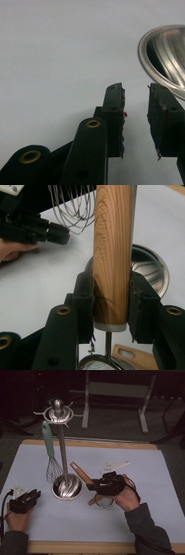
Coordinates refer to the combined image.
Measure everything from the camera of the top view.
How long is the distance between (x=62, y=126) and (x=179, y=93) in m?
0.104

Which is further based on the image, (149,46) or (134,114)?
(149,46)

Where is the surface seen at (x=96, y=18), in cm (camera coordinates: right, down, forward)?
(0.6, -10.5, 23.8)

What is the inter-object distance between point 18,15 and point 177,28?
8.39 inches

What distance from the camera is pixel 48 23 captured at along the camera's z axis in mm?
228

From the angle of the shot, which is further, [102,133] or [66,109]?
[66,109]

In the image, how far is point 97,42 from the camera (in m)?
0.201

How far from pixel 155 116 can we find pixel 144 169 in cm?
4.6

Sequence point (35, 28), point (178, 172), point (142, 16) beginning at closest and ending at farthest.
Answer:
point (178, 172) < point (35, 28) < point (142, 16)

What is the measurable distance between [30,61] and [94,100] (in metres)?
0.082

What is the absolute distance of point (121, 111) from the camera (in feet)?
0.247

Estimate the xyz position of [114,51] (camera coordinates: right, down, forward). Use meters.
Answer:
(0.025, -0.047, 0.189)

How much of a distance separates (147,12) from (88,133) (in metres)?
0.252

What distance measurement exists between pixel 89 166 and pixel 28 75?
0.135 m

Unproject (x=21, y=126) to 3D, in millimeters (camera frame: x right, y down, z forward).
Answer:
(-51, 25, 133)

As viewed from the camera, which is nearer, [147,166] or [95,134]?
[95,134]

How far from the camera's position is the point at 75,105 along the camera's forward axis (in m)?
0.143

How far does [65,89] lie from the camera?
154 millimetres

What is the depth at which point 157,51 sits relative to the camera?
180 mm

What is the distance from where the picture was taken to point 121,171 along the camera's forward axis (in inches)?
4.20

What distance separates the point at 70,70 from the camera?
0.170 metres

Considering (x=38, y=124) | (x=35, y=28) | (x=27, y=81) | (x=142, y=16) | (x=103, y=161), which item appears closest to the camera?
(x=103, y=161)

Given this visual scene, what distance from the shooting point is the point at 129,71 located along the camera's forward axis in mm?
167
